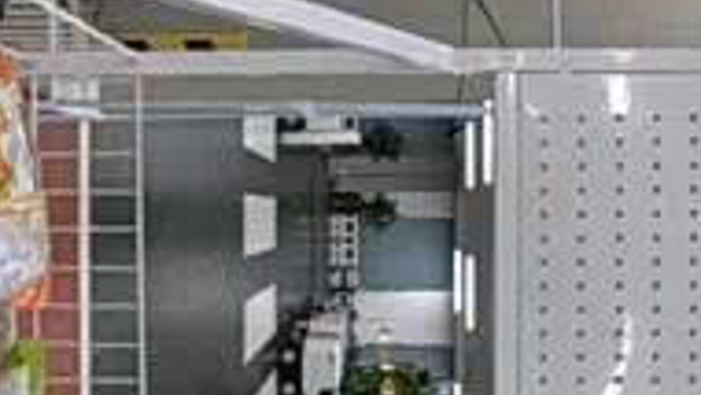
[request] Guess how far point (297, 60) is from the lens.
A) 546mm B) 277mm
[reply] A) 546mm
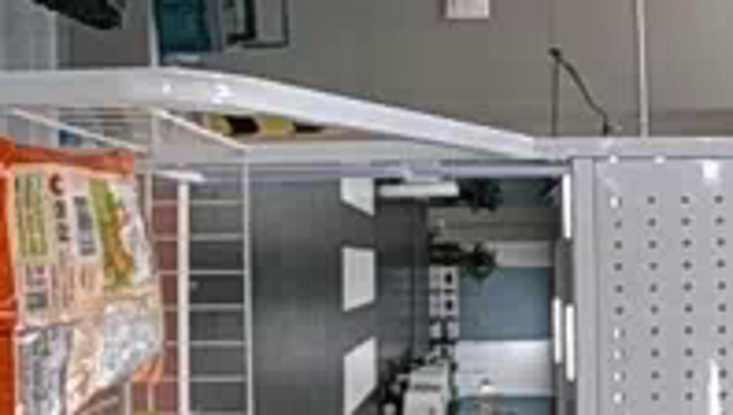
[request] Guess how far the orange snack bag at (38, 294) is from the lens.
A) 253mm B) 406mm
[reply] B) 406mm
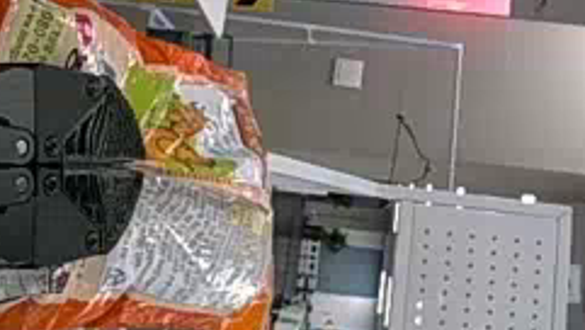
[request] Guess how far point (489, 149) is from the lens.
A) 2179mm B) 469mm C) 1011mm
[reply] A) 2179mm
